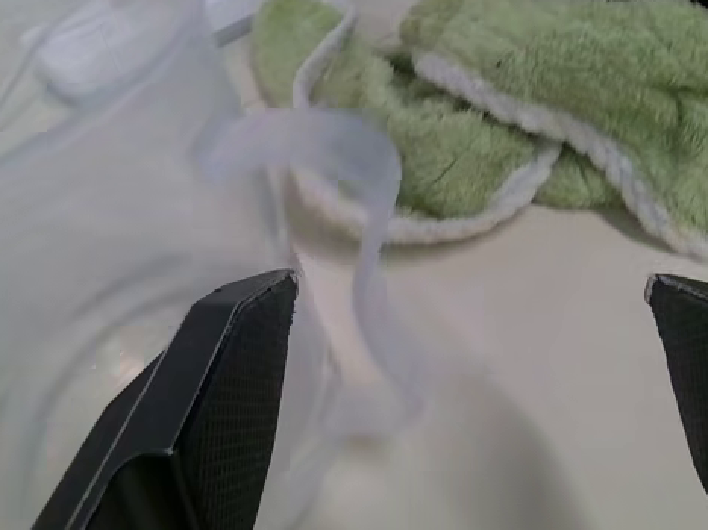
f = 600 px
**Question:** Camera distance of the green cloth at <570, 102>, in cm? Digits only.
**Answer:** 18.1

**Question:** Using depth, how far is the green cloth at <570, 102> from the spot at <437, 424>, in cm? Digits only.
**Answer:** 10.6

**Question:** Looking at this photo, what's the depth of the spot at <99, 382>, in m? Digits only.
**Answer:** 0.188

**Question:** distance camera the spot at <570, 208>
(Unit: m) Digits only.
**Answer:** 0.200

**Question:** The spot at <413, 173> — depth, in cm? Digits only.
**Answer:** 19.5

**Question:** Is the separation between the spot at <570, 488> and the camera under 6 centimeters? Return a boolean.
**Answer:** False

